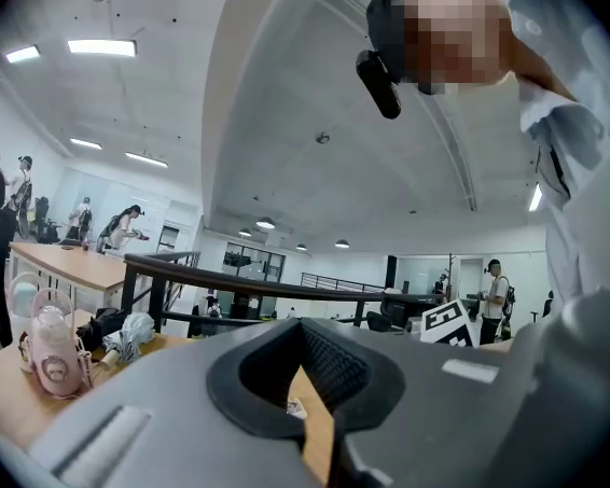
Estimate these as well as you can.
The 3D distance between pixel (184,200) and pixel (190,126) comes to 2.31 metres.
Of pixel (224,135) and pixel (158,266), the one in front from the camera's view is pixel (158,266).
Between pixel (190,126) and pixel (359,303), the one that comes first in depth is pixel (359,303).
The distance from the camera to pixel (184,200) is 4.19 metres.
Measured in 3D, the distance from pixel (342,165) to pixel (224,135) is 2.83 metres.
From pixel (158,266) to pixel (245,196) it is 5.63 metres.
